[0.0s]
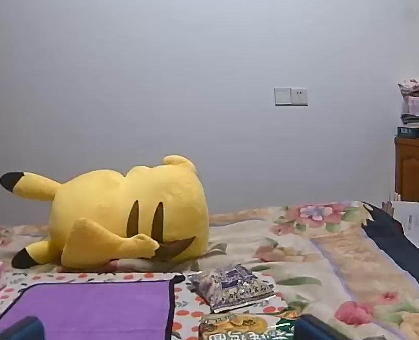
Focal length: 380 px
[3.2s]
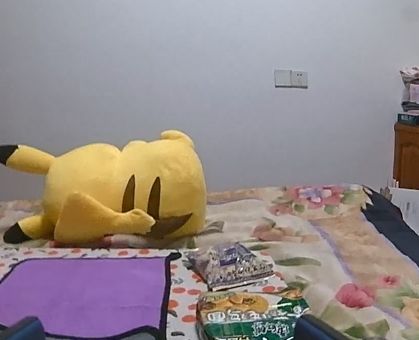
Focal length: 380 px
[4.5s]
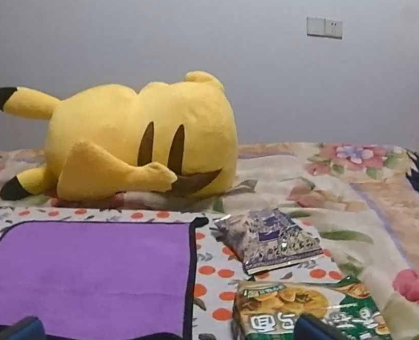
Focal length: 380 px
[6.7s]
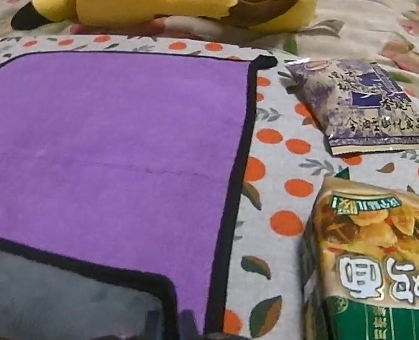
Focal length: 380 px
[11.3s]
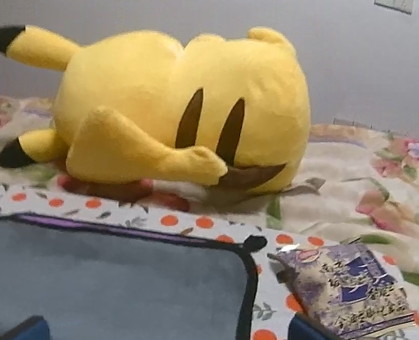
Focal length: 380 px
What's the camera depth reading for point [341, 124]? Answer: about 1.59 m
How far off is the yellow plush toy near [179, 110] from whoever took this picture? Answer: about 0.52 m
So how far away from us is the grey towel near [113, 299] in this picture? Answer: about 0.30 m
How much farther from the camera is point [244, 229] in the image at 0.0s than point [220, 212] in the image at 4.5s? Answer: 0.38 m
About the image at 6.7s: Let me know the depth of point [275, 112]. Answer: about 0.33 m
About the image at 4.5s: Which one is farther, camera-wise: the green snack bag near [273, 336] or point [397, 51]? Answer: point [397, 51]
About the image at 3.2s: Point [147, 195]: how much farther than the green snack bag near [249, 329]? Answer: about 0.42 m
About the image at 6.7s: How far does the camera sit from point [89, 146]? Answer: about 0.28 m
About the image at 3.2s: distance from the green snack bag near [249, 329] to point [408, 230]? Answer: about 0.71 m
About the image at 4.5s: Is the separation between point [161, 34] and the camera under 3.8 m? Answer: yes
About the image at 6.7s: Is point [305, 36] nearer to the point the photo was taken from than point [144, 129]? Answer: no
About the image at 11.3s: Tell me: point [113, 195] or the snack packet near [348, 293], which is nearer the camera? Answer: the snack packet near [348, 293]
